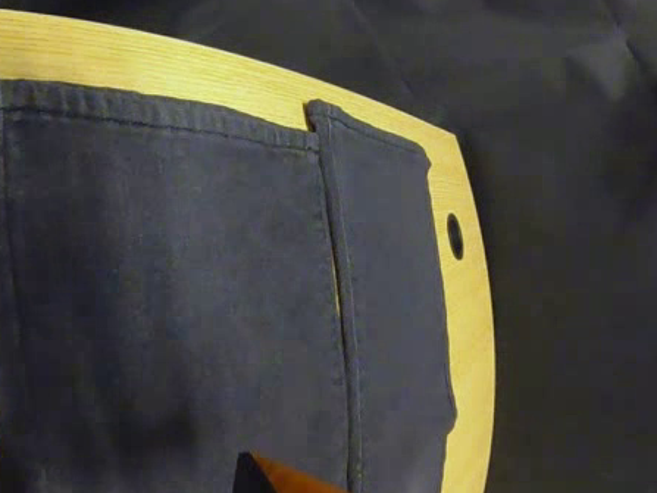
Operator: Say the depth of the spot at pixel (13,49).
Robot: about 168 millimeters
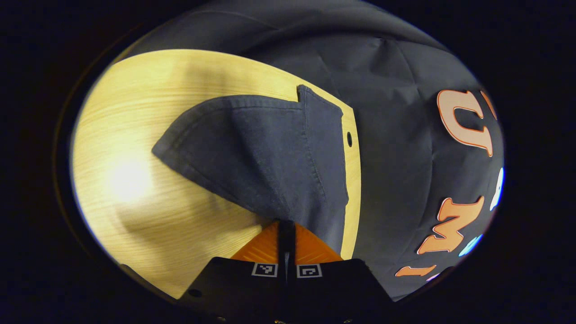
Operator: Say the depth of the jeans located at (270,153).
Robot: about 175 millimeters
